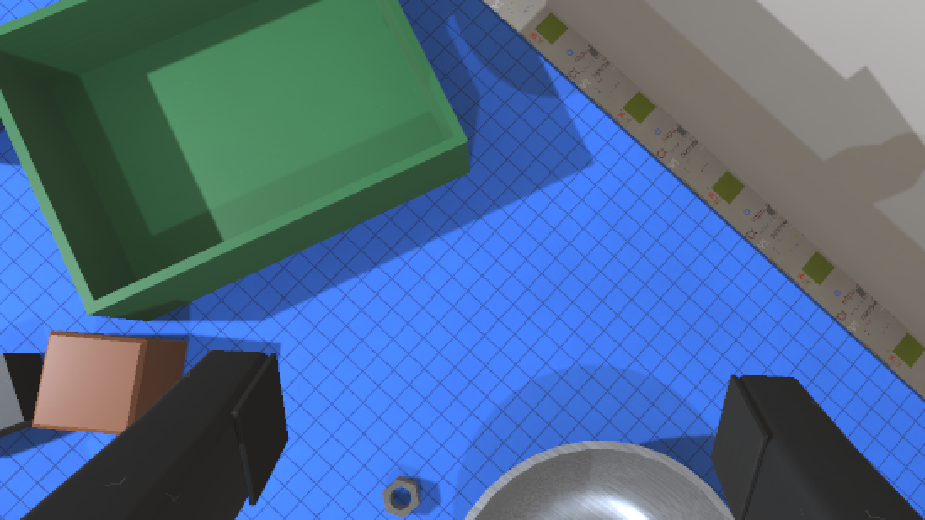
The gripper is lined up with the nut at column 393, row 504 once it moves 1.9 in to the left and 5.0 in down.
Lining up the fingers on the tray at column 221, row 110 means moving them 4.8 in to the left and 0.3 in up.
From where the picture was taken, the block at column 7, row 394 is about 8.9 in away.
To line up with the block at column 7, row 394, the gripper must shift left.
The Euclidean distance from the gripper fingertips to the cube at column 103, row 379 is 7.3 in.
Compared with the jaws, the spot at pixel column 482, row 219 is off to the left.
Measured from the camera, the tray at column 221, row 110 is 10.2 in away.
